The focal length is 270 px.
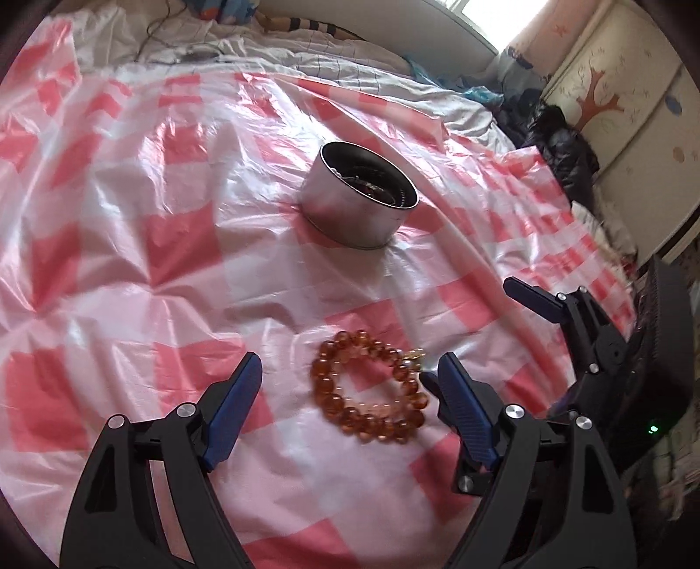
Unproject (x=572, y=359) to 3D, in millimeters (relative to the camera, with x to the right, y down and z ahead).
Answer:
(149, 49, 127)

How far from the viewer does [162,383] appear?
0.100 meters

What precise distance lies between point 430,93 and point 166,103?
77.1 cm

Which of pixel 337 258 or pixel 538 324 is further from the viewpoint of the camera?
pixel 538 324

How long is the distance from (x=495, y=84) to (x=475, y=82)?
4.17 inches

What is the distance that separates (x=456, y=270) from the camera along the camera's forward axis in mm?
258

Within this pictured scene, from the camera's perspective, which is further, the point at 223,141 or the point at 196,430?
the point at 223,141

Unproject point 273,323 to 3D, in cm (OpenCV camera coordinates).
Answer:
(-4.5, 2.3, 15.7)

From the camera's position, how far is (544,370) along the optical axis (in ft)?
0.690

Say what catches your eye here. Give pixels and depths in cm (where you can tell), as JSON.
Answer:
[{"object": "metal tin", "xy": [357, 199], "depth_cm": 19.0}, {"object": "amber bead bracelet", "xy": [368, 390]}, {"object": "checked plastic sheet", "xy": [131, 219], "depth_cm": 14.3}]

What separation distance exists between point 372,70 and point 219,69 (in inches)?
17.85

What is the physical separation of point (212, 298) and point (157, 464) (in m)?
0.102

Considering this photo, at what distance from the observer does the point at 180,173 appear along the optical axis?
17.8 cm

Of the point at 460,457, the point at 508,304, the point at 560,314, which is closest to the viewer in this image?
the point at 460,457

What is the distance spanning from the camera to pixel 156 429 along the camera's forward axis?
6.1cm

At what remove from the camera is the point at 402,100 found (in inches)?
22.30

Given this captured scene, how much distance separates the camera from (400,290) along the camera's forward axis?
8.35 inches

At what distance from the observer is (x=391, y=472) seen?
123 millimetres
